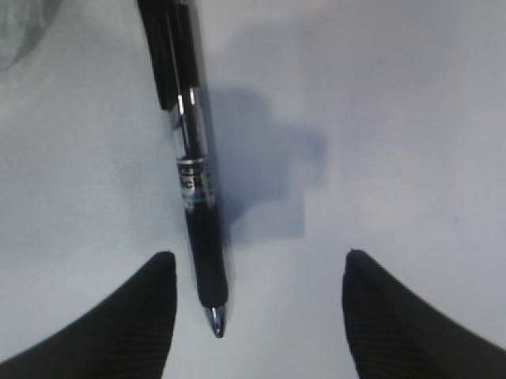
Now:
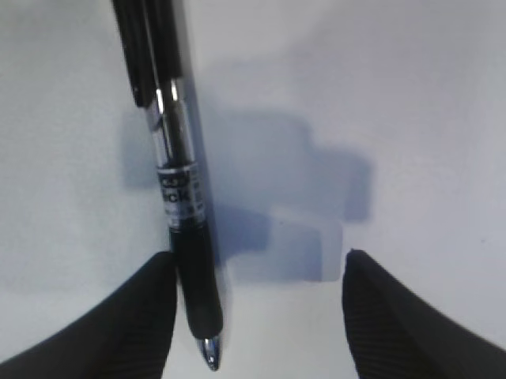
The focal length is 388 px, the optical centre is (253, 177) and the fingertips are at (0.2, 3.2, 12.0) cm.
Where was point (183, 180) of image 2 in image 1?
[197, 170]
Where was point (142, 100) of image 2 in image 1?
[166, 105]
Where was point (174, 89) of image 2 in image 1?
[192, 95]
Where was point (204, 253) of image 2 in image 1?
[213, 232]
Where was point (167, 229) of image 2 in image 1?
[183, 210]
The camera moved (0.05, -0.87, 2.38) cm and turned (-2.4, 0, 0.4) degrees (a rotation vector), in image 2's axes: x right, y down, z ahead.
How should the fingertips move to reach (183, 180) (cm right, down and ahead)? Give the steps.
Same point in image 1: (197, 170)
Lens distortion: small
With the camera's turn undone = (197, 170) rotated by (2.4, 0, -0.4) degrees = (197, 154)
Shift in y = 154 - 180 = -26 px
Pixels from centre = 154 - 177 = -23 px
Depth = (focal length * move down - pixels from centre * move ahead) / shift = (388 * (-0.87) - (-23) * 2.38) / (-26) = (-337.56 - (-54.74)) / (-26) = -282.82 / (-26) = 10.9 cm
Right of the camera = (x - centre x) * depth / focal length = (183 - 253) * 10.9 / 388 = -2.0 cm
Down from the camera = (y - centre y) * depth / focal length = (180 - 177) * 10.9 / 388 = 0.1 cm
From the fingertips = (right, down, depth) - fingertips = (-2.0, 0.1, 10.9) - (0.2, 3.2, 12.0) = (-2.2, -3.1, -1.1) cm
Between the fingers? no
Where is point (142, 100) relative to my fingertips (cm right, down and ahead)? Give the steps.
Same point in image 1: (166, 105)
Lens distortion: small
With the camera's turn undone = (166, 105) rotated by (2.4, 0, -0.4) degrees = (165, 89)
Shift in x = 165 - 142 = 23 px
Pixels from centre = 165 - 253 = -88 px
Depth = (focal length * move right - pixels from centre * move ahead) / shift = (388 * 0.05 - (-88) * 2.38) / 23 = (19.4 - (-209.44)) / 23 = 228.84 / 23 = 9.9 cm
Right of the camera = (x - centre x) * depth / focal length = (142 - 253) * 9.9 / 388 = -2.8 cm
Down from the camera = (y - centre y) * depth / focal length = (100 - 177) * 9.9 / 388 = -2.0 cm
From the fingertips = (right, down, depth) - fingertips = (-2.8, -2.0, 9.9) - (0.2, 3.2, 12.0) = (-3.0, -5.2, -2.1) cm
Between the fingers? no
